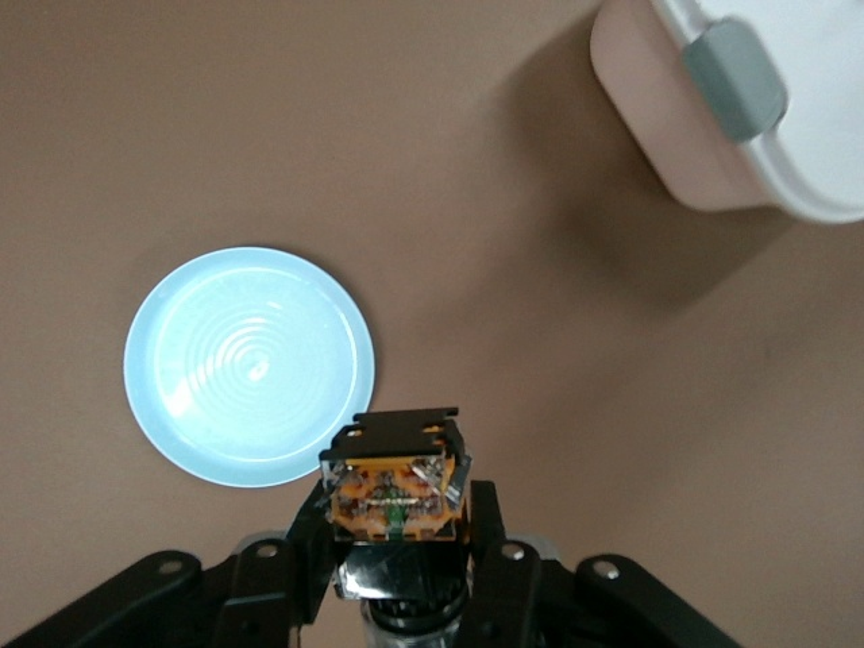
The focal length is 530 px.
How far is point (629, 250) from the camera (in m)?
0.454
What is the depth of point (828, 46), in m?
0.298
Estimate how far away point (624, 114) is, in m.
0.423
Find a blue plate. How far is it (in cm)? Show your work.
Location: (250, 365)
Edge pixels: (168, 458), (325, 271)
Apparent size = sqrt((325 - 168)^2 + (458 - 271)^2) = 244 px
Physical size: about 18.6 cm
Depth = focal length * physical size / apparent size = 530 * 18.6 / 244 = 40.4 cm
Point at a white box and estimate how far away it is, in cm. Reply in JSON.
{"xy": [756, 108], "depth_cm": 29.2}
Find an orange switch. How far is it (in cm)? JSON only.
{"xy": [397, 488], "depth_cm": 12.1}
